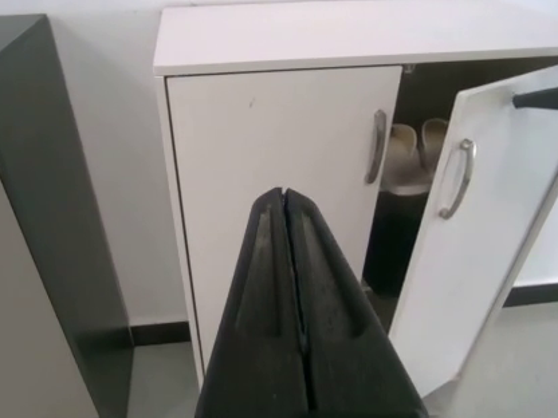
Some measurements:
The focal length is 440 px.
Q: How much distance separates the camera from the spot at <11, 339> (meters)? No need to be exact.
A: 0.55 meters
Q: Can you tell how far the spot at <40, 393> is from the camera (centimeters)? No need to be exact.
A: 62 centimeters
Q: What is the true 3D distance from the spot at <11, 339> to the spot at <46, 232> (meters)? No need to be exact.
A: 0.17 meters
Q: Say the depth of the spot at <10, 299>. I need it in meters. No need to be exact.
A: 0.51 meters
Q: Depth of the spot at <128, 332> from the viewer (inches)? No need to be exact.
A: 36 inches
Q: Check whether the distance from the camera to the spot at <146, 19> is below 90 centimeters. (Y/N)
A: Y
